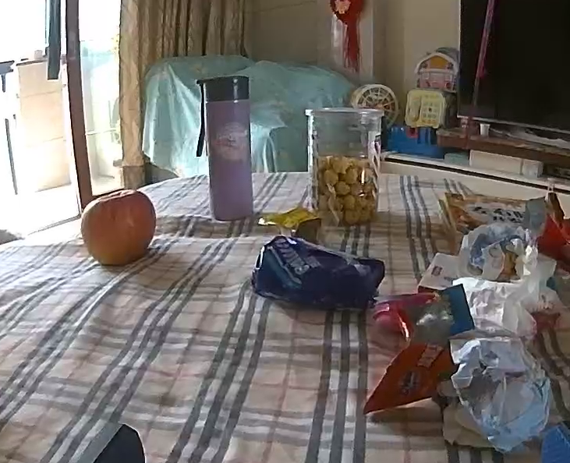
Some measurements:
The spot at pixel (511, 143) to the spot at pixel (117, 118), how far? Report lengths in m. about 2.010 m
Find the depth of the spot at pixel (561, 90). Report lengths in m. about 1.714 m
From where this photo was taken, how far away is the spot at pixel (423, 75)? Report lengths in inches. about 90.2 in
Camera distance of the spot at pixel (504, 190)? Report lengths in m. about 1.839 m
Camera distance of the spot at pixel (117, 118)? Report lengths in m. about 2.532 m
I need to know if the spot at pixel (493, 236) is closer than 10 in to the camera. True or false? false
